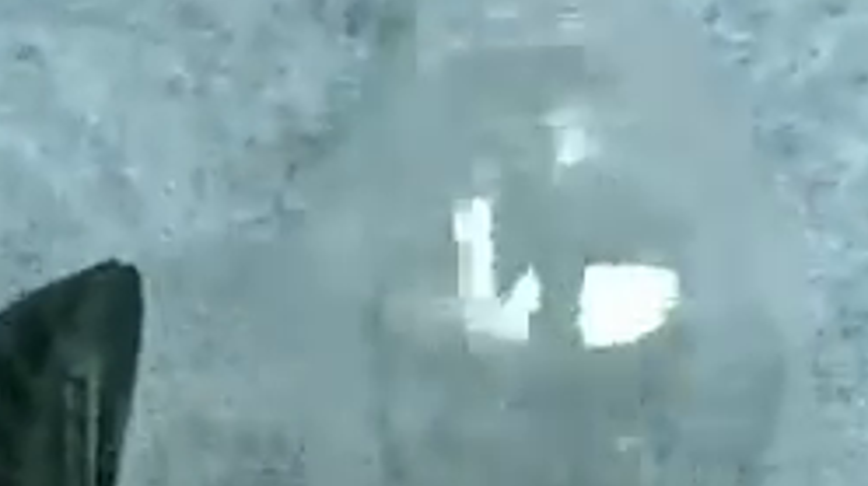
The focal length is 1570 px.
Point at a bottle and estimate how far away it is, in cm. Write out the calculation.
Pixel: (547, 277)
Edge pixels: (320, 402), (803, 402)
Apparent size = 803 - 320 = 483 px
True size ≈ 4.6 cm
Distance = focal length × true size / apparent size = 1570 × 4.6 / 483 = 15.0 cm
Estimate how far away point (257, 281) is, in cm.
14.7
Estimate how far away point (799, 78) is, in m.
0.139
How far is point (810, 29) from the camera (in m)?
0.138
